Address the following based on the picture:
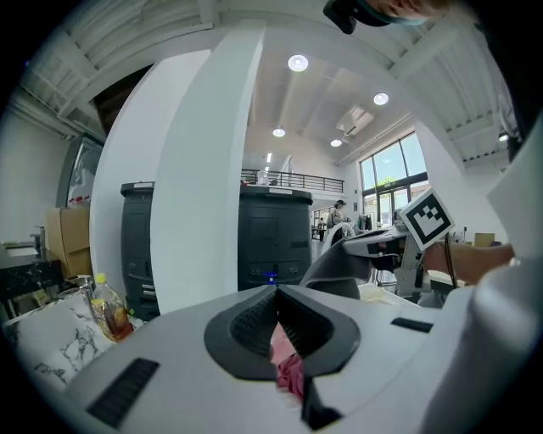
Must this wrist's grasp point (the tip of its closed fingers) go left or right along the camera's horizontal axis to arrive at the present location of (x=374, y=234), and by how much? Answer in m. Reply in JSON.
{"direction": "right", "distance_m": 0.192}

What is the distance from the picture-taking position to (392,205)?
12.374ft

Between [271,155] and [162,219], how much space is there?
610.3 cm

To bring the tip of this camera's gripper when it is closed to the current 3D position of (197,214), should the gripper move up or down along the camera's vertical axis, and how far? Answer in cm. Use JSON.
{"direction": "up", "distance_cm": 6.5}

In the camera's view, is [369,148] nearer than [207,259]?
No

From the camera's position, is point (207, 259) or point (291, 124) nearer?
point (207, 259)

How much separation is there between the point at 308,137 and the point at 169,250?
6.927 meters

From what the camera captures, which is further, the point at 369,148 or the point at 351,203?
the point at 351,203

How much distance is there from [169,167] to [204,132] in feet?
0.441

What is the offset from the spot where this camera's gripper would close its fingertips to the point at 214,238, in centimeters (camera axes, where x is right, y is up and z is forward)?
(-14.9, 0.9, 17.3)

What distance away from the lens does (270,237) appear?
27.91 inches

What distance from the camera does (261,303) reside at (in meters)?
0.079

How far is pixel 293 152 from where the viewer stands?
5.621 metres

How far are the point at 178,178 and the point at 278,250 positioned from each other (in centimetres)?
59.1

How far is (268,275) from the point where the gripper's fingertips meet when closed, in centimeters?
33.8

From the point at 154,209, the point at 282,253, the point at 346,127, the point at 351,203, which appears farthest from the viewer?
the point at 351,203

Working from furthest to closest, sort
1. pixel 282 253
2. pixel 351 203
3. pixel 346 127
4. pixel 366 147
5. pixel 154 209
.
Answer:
1. pixel 351 203
2. pixel 366 147
3. pixel 346 127
4. pixel 282 253
5. pixel 154 209

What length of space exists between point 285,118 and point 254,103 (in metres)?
1.367

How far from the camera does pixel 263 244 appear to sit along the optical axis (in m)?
0.700

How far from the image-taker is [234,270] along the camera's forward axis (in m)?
0.440

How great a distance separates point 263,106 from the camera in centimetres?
390.9

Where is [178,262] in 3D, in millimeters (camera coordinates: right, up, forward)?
(-239, -107, 268)

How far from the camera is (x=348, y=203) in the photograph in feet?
19.244

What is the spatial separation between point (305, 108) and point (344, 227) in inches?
214.62

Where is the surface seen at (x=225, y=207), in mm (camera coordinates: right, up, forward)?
(-115, 30, 289)

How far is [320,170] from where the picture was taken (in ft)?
19.319

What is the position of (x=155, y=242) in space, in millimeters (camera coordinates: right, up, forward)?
(-309, -60, 260)
